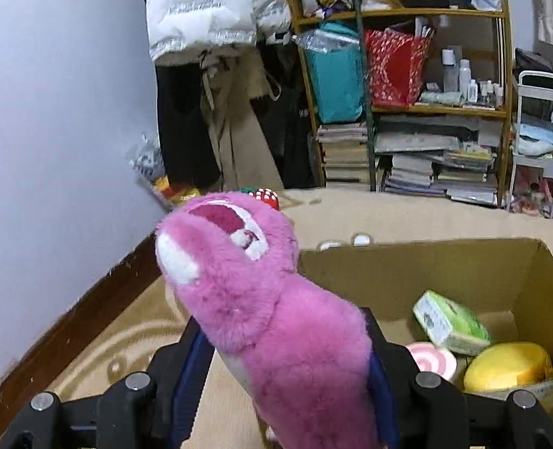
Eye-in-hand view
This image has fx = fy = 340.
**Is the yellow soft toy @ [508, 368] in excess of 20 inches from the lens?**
nope

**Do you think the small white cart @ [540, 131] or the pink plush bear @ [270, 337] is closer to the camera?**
Going with the pink plush bear.

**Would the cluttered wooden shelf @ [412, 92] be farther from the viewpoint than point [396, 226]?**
yep

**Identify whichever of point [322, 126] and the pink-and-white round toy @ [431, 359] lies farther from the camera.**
The more distant is point [322, 126].

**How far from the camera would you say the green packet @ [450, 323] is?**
About 9.7 inches.

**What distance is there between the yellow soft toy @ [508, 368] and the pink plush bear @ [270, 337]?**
Roughly 9.3 inches.

